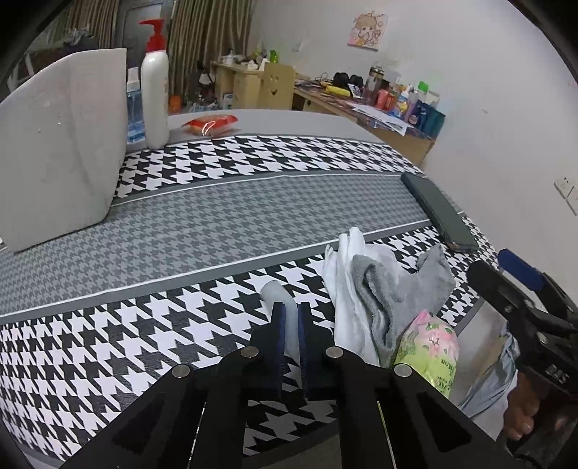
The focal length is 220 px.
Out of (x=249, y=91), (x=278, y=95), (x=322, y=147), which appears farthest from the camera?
(x=249, y=91)

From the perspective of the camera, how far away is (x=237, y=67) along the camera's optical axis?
1.438m

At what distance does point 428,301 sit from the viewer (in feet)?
0.479

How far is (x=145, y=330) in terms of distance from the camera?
0.369 ft

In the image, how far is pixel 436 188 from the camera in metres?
0.314

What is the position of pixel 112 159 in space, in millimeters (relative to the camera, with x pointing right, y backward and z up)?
(-195, -169, 101)

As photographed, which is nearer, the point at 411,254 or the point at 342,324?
the point at 342,324

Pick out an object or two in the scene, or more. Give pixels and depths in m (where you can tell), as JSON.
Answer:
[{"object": "grey sock", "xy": [397, 289], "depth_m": 0.148}, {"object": "white foam box", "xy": [58, 155]}, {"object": "red snack packet", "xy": [211, 125], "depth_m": 0.278}, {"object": "black phone", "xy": [439, 211], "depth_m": 0.259}, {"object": "lotion pump bottle", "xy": [155, 90], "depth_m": 0.187}, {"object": "green floral tissue pack", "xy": [430, 350], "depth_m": 0.106}]

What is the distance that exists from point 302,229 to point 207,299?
102 mm

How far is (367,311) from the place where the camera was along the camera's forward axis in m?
0.128

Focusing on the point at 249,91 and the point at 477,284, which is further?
the point at 249,91

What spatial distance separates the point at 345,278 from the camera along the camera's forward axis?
0.144 meters

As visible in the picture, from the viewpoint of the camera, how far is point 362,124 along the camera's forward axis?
588 millimetres

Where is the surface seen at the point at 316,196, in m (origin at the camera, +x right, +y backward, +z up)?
(0.028, -0.234, 0.059)

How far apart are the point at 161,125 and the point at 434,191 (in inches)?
16.75

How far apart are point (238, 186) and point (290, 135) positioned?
18.7 centimetres

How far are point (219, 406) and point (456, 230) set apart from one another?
0.319 metres

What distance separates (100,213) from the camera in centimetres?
14.8
